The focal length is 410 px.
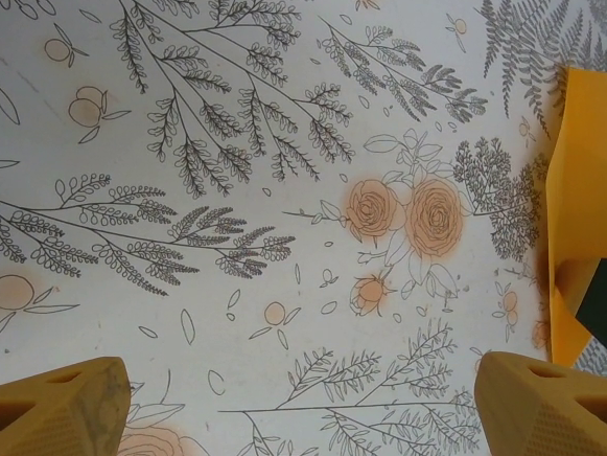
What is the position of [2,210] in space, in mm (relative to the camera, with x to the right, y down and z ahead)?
(-91, -5, 120)

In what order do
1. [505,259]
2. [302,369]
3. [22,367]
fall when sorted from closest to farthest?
[22,367] < [302,369] < [505,259]

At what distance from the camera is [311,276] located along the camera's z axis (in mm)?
175

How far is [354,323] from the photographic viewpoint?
18.7 cm

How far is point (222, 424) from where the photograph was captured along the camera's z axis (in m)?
0.156

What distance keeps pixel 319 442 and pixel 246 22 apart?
176mm

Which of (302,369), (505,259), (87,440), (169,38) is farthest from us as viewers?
(505,259)

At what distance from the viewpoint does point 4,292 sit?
0.121 metres

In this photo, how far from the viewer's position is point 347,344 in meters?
0.185

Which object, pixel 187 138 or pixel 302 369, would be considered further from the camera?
pixel 302 369

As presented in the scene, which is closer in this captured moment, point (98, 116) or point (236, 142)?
point (98, 116)

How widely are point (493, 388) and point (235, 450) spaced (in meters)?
0.110

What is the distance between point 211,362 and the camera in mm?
154

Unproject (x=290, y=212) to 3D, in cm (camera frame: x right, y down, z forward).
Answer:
(-0.5, -0.6, 17.0)

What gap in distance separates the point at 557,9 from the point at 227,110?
24.0cm

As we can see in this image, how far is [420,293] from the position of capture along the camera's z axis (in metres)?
0.207

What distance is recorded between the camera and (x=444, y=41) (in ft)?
0.698

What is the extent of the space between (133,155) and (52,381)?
3.22 inches

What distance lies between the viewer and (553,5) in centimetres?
26.1

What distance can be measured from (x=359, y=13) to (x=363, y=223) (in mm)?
96

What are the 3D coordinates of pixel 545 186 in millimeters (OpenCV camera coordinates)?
(151, -26, 258)

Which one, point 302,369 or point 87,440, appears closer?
point 87,440

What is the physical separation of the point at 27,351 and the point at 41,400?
67 mm
